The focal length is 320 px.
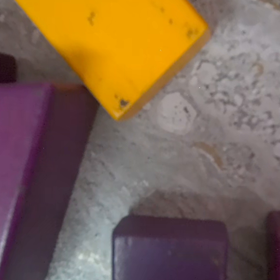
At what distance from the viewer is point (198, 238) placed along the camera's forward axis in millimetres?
77

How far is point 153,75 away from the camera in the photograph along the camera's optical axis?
75 millimetres

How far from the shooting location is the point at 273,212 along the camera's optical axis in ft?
0.28

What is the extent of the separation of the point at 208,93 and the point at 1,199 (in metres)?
0.06

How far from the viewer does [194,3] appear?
8.6 cm

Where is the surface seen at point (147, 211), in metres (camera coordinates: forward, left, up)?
(0.094, -0.003, -0.020)

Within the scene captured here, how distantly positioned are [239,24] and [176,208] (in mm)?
49

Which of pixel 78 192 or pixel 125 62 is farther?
pixel 78 192

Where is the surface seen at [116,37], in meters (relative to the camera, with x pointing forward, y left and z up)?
(0.076, 0.005, 0.021)

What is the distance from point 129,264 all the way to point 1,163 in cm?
3.7

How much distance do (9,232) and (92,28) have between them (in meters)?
0.05

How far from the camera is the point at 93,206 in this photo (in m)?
0.10

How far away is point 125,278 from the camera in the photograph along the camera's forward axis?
0.08 meters

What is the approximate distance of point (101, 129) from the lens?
0.10m

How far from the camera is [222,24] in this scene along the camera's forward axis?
85mm

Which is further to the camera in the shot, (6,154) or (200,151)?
(200,151)

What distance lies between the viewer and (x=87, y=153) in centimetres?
9.7

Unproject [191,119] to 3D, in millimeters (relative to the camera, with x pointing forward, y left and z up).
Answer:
(89, -14, 5)

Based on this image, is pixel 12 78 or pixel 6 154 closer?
pixel 6 154

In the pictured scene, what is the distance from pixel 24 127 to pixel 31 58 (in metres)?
0.04

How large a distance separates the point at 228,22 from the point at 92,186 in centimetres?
5.7
